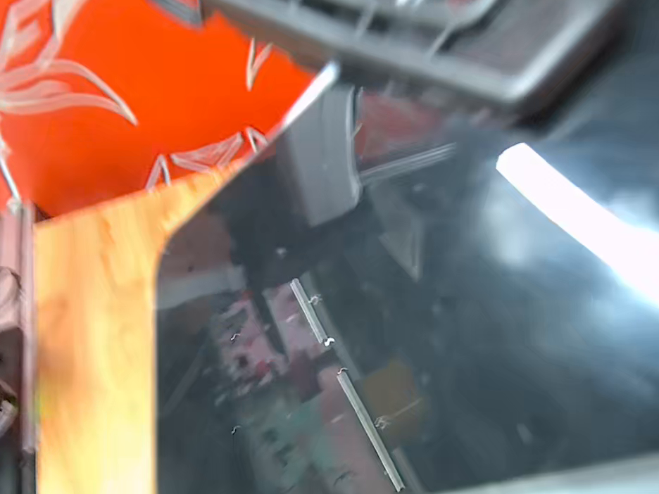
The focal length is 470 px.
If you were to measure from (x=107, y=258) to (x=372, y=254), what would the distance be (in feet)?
1.89

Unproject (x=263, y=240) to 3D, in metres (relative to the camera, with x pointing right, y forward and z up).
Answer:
(-0.014, 0.106, 0.001)

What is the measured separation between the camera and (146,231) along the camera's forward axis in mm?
613

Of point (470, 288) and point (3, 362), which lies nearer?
point (470, 288)

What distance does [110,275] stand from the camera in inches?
22.35

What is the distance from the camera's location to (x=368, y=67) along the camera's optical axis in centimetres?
7.7

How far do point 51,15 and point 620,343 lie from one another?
67.2cm

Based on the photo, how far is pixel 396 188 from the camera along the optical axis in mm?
79

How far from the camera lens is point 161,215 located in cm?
63.3

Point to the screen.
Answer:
[421, 347]

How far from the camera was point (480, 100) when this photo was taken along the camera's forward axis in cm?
6.3

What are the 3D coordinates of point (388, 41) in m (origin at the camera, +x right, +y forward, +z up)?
(0.009, 0.072, 0.028)

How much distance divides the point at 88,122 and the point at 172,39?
15.1 centimetres

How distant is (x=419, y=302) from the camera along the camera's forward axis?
0.231 ft

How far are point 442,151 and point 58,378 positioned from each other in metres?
0.52

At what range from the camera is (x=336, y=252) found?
88 mm

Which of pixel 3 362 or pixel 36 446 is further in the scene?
pixel 3 362

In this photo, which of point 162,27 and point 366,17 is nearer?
point 366,17
